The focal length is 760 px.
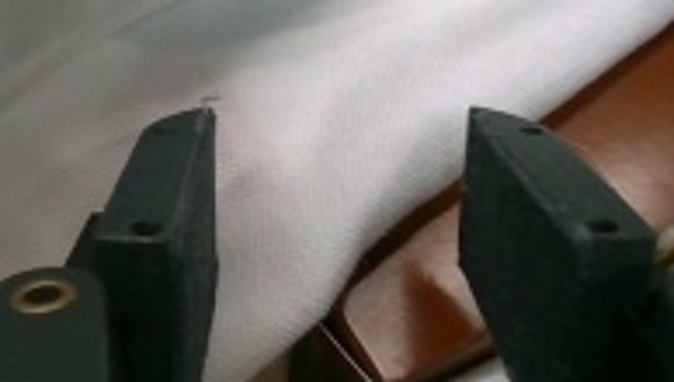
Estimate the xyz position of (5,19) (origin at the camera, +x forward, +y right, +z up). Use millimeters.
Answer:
(115, -53, 28)

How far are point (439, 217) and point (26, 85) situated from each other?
0.248 ft

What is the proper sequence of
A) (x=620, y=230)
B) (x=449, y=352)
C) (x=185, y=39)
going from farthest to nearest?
(x=185, y=39)
(x=449, y=352)
(x=620, y=230)

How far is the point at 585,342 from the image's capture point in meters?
0.077

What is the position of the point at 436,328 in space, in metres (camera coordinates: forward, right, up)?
(0.117, 0.014, -0.020)

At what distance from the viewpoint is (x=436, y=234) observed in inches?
5.11

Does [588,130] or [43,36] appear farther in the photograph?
[588,130]

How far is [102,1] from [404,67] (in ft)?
0.190

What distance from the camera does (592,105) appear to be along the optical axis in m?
0.154

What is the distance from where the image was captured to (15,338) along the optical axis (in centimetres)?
6.2

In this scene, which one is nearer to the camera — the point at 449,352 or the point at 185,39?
the point at 449,352

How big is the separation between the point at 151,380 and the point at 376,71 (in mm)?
83

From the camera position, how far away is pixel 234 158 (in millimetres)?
129

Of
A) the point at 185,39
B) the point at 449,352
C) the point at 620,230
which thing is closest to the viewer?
the point at 620,230

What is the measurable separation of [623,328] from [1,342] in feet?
0.187

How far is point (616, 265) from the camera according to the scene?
7.4 centimetres

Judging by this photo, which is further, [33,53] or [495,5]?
[495,5]

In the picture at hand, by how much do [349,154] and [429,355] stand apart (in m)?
0.035

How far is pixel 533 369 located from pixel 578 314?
0.043 feet

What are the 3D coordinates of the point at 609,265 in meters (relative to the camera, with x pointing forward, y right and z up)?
(0.074, 0.025, -0.007)

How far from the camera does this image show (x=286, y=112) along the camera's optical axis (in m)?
0.136

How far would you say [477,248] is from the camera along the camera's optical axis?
3.97 inches

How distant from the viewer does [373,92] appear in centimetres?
13.9
